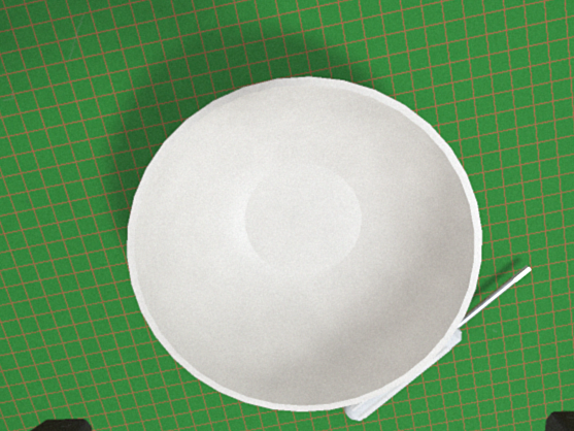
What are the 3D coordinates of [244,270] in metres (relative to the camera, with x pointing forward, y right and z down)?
(0.313, -0.022, 0.029)

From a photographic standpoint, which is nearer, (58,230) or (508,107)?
(508,107)

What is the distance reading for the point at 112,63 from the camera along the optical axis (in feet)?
0.950

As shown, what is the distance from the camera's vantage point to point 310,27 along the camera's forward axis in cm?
28.4

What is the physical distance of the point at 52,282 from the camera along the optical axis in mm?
322

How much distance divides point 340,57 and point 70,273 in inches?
7.02

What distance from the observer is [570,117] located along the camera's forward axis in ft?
0.967

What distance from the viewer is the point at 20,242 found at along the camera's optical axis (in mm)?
316

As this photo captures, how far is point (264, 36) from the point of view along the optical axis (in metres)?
0.285

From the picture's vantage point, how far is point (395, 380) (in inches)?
10.72

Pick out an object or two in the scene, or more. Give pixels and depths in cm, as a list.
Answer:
- bowl (304, 243): 31.0 cm

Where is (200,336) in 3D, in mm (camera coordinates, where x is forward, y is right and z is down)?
(287, -41, 57)

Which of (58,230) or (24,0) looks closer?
(24,0)

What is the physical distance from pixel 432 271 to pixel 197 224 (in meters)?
0.116

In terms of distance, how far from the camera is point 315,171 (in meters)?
0.300

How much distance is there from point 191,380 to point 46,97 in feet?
0.550

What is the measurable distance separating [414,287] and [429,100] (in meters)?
0.091
